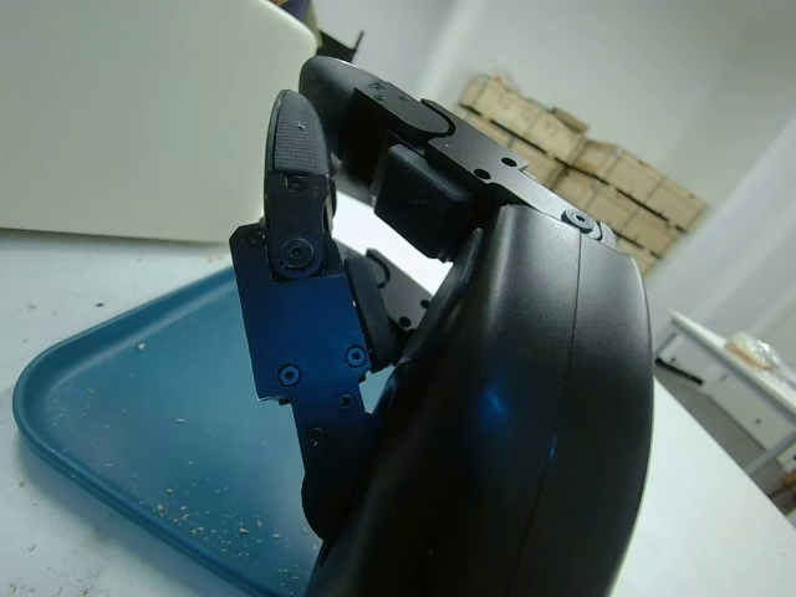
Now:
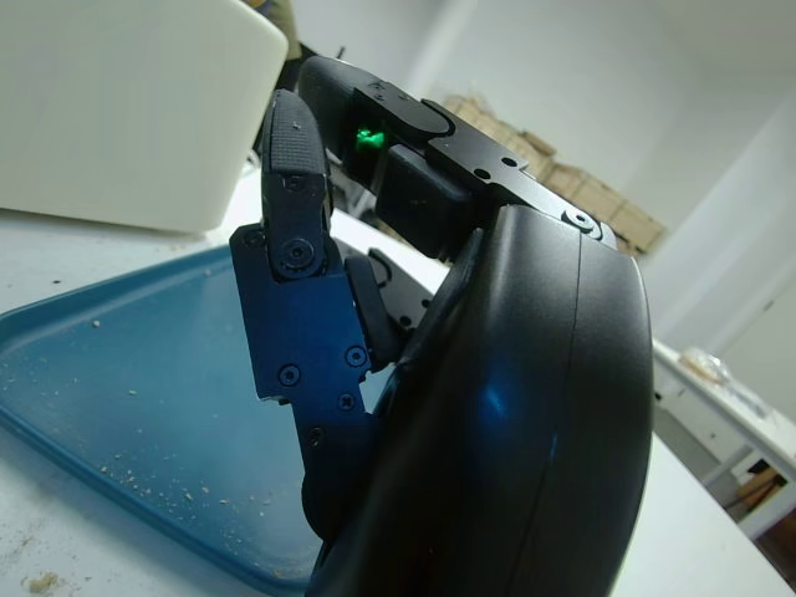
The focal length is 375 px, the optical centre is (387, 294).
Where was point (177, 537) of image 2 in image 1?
[234, 579]
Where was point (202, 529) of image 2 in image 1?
[257, 567]
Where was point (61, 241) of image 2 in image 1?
[102, 261]
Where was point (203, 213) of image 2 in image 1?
[232, 222]
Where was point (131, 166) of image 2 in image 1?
[165, 180]
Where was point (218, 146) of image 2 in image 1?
[249, 153]
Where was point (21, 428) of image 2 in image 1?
[75, 469]
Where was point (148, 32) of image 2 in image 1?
[176, 43]
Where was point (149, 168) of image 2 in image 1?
[183, 181]
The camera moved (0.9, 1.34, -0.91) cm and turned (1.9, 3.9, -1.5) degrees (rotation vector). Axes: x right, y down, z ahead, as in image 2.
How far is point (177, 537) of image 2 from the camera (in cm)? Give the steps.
Same point in image 1: (234, 579)
Lens distortion: small
Without the rotation = (234, 579) rotated by (-1.9, -3.9, 1.5) degrees = (191, 604)
Disparity in y = 604 - 537 = 67 px
Pixels from centre = 604 - 294 = 310 px
Depth = (focal length · move down - pixels from centre · move ahead) / disparity = (375 · 1.34 - 310 · (-0.91)) / 67 = (502.5 - (-282.1)) / 67 = 784.6 / 67 = 11.7 cm
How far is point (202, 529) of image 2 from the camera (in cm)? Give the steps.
Same point in image 1: (257, 567)
Lens distortion: small
Without the rotation = (257, 567) rotated by (-1.9, -3.9, 1.5) degrees = (216, 590)
Disparity in y = 590 - 529 = 61 px
Pixels from centre = 590 - 294 = 296 px
Depth = (focal length · move down - pixels from centre · move ahead) / disparity = (375 · 1.34 - 296 · (-0.91)) / 61 = (502.5 - (-269.36)) / 61 = 771.86 / 61 = 12.7 cm
